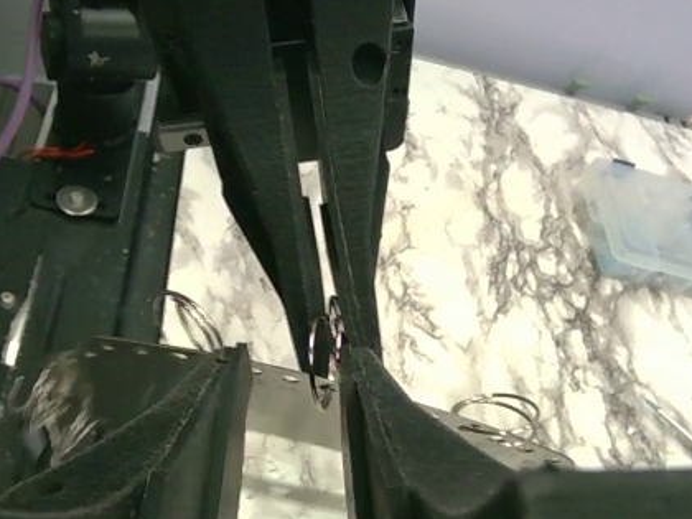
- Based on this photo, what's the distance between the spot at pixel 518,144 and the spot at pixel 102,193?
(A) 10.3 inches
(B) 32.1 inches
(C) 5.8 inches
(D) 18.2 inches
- D
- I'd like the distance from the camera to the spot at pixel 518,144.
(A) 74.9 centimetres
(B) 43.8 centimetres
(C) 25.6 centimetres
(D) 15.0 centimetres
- A
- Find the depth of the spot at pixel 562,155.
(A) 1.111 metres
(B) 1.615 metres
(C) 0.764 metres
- C
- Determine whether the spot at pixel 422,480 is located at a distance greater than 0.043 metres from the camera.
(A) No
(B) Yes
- B
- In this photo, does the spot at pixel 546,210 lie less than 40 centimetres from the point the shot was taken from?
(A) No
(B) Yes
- A
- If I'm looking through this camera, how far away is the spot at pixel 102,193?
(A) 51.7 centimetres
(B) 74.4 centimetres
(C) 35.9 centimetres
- A
